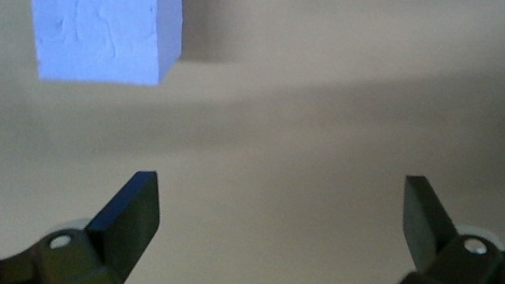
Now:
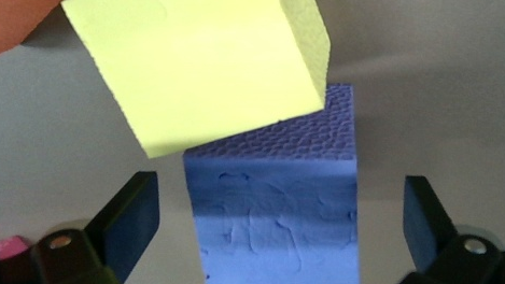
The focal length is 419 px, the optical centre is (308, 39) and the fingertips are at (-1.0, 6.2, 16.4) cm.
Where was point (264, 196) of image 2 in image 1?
out of view
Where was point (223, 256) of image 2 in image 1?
[54, 44]
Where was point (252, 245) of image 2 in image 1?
[78, 34]
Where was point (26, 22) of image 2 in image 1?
out of view
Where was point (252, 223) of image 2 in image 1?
[78, 14]
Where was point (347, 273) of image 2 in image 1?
[149, 61]
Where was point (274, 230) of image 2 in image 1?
[95, 21]
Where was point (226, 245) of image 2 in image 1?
[58, 34]
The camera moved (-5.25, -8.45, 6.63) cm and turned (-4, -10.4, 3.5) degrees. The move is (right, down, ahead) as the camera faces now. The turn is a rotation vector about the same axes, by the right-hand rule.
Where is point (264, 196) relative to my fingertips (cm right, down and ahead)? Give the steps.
In image 1: out of view, so can't triangulate
Estimated depth ≈ 14.1 cm
Right of the camera = (x − centre x) × depth ÷ focal length = (264 − 308) × 14.1 ÷ 419 = -1.5 cm
Down from the camera = (y − centre y) × depth ÷ focal length = (196 − 39) × 14.1 ÷ 419 = 5.3 cm
Offset = (right, down, depth) − fingertips = (-1.5, 5.3, 14.1) − (-1.0, 6.2, 16.4) = (-0.5, -0.9, -2.3) cm
Would the fingertips close on that exact spot? maybe
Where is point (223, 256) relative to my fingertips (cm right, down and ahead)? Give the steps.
In image 1: (54, 44)
Lens distortion: small
Without the rotation = (54, 44) rotated by (4, 10.4, -3.5) degrees = (148, 27)
Shift in y = 27 − 256 = -229 px
Pixels from centre = 27 − 39 = -12 px
Depth = (focal length × move down − pixels from centre × move ahead) ÷ shift = (419 × (-8.45) − (-12) × 6.63) ÷ (-229) = (-3540.55 − (-79.56)) ÷ (-229) = -3460.99 ÷ (-229) = 15.1 cm
Right of the camera = (x − centre x) × depth ÷ focal length = (223 − 308) × 15.1 ÷ 419 = -3.1 cm
Down from the camera = (y − centre y) × depth ÷ focal length = (256 − 39) × 15.1 ÷ 419 = 7.8 cm
Offset = (right, down, depth) − fingertips = (-3.1, 7.8, 15.1) − (-1.0, 6.2, 16.4) = (-2.1, 1.6, -1.3) cm
Would the fingertips close on that exact spot? maybe
